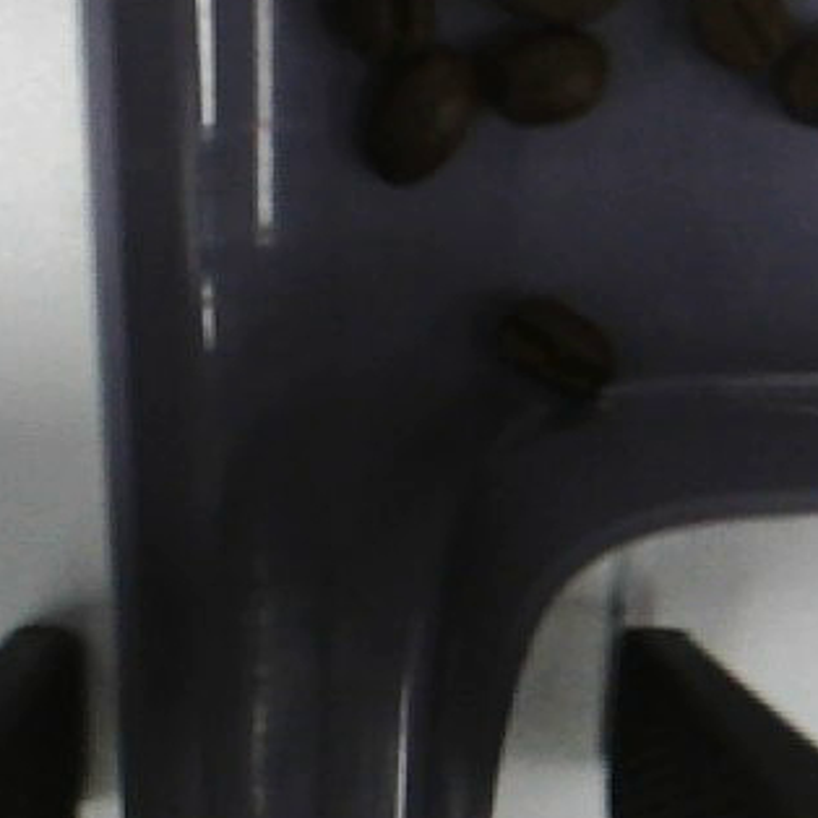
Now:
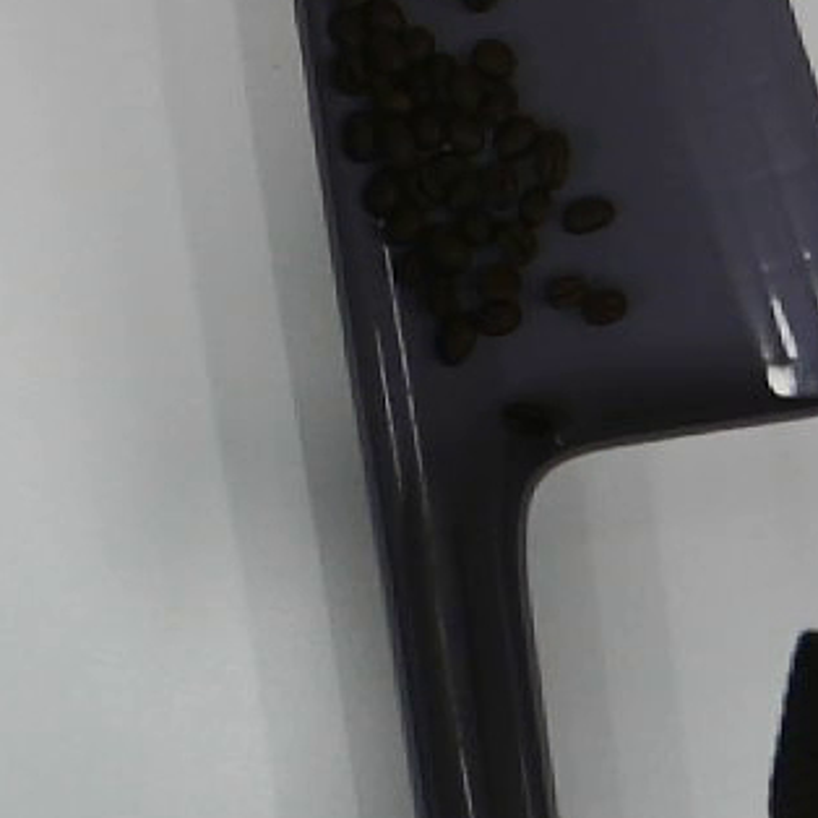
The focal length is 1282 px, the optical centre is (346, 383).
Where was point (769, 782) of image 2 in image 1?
on the gripper
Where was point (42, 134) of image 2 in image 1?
out of view
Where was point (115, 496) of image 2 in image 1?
out of view
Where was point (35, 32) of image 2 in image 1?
out of view
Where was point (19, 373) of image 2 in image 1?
out of view
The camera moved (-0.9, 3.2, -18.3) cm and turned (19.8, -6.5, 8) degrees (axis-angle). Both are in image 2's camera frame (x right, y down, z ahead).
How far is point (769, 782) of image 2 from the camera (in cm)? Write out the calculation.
Same point in image 1: it moves with the camera, so can't triangulate
Depth by eye ≈ 11.7 cm
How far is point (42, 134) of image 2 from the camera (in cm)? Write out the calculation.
Same point in image 1: out of view, so can't triangulate
Depth by eye ≈ 28.0 cm
